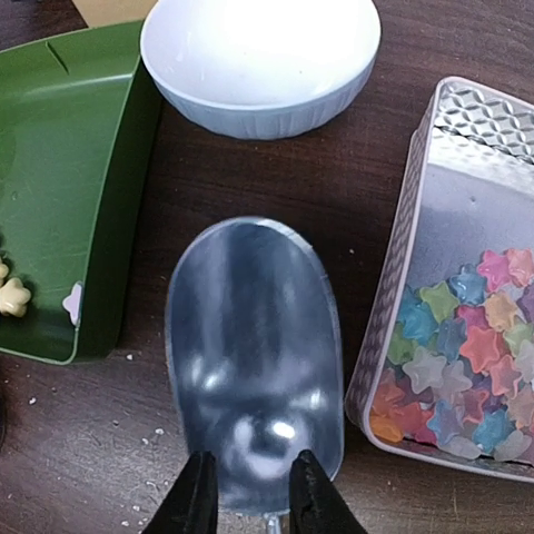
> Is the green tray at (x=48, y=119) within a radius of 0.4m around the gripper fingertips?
yes
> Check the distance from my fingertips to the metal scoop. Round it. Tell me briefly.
About 0.05m.
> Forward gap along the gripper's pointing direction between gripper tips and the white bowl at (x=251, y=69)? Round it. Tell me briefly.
0.17m in the pointing direction.
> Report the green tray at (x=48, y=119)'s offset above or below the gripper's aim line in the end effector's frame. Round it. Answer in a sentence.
Shift 0.09m up.
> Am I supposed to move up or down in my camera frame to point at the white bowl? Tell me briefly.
Direction: up.
